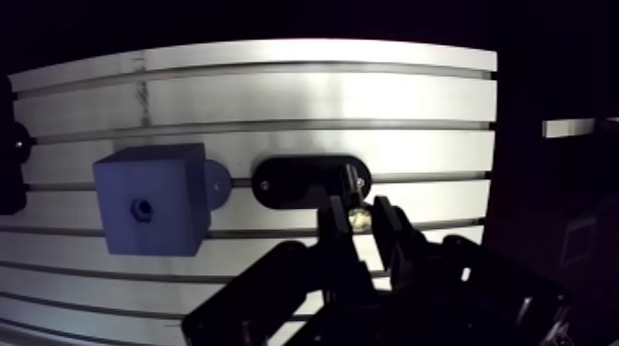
> Find the true width of the black oval holder. (in millimetres) Just the number.
45
> Which of these two is further from the camera: the blue cube, the black oval holder?
black oval holder
> How far is it from the black oval holder at x=295, y=180 over to the blue cube at x=147, y=206, in millimetres? Just the number.
122
